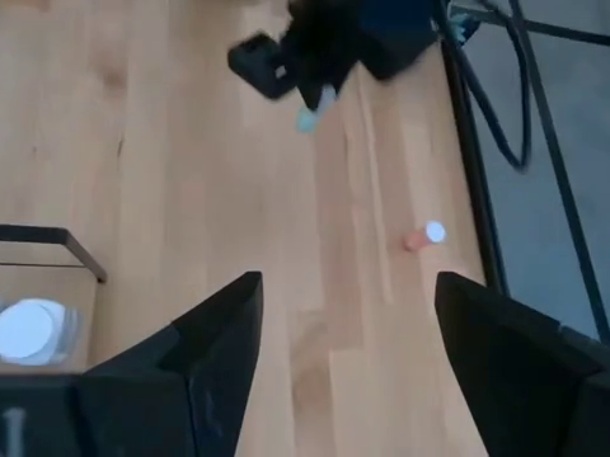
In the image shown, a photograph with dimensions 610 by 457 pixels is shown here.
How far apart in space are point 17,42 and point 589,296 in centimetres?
211.5

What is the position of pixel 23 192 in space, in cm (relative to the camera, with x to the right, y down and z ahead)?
(-30.2, -3.9, 43.7)

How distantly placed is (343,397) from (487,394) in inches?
17.00

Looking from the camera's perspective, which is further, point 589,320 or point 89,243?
point 589,320

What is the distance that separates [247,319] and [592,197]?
2338 millimetres

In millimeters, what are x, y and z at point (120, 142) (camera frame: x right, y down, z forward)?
(-218, -101, 483)

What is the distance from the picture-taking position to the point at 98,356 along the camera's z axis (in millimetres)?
416

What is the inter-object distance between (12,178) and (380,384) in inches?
18.72

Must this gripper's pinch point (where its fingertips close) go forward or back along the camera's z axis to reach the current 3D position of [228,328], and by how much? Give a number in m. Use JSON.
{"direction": "back", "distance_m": 0.030}

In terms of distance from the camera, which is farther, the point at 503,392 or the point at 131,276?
the point at 131,276

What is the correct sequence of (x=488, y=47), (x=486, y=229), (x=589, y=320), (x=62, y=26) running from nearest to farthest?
(x=62, y=26), (x=486, y=229), (x=589, y=320), (x=488, y=47)

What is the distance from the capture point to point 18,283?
0.37m

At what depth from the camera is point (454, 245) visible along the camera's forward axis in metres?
0.58

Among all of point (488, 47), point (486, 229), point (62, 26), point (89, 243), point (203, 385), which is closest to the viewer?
point (203, 385)

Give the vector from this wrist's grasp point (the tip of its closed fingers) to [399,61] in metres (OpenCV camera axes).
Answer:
(0.057, -0.136, 0.182)

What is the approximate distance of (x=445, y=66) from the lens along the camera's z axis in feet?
2.20

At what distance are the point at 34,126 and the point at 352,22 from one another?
1.242 ft

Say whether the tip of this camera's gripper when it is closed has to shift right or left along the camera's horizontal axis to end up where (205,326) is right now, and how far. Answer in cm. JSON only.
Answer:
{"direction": "left", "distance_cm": 2.8}

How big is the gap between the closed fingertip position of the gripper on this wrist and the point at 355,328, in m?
0.41

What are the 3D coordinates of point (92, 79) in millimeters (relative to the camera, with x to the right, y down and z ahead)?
(-258, -181, 494)

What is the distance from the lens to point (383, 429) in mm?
481

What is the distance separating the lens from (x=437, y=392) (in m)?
0.51

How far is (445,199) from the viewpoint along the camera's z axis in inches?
23.61

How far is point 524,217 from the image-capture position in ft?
5.91

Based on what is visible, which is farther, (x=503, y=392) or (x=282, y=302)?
(x=282, y=302)

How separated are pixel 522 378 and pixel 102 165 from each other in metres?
0.49

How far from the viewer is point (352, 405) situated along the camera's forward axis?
0.48m
